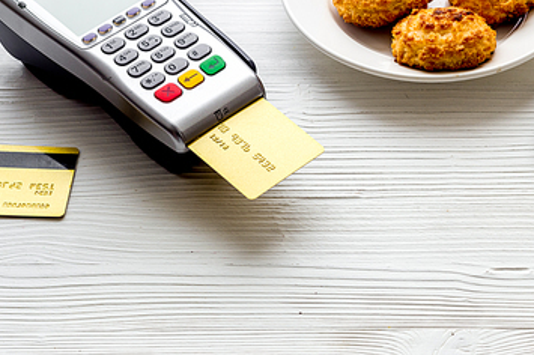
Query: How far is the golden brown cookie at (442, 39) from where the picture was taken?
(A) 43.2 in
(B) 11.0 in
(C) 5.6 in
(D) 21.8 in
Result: D
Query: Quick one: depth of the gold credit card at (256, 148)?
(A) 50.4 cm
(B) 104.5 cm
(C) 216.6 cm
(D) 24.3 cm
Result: A
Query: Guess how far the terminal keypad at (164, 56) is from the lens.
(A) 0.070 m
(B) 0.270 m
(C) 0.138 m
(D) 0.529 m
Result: D
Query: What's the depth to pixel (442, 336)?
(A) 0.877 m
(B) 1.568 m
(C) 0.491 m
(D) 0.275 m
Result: C
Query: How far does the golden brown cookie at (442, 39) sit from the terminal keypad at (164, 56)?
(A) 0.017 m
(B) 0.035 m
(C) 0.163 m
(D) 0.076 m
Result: C
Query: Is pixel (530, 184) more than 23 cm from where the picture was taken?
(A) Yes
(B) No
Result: A
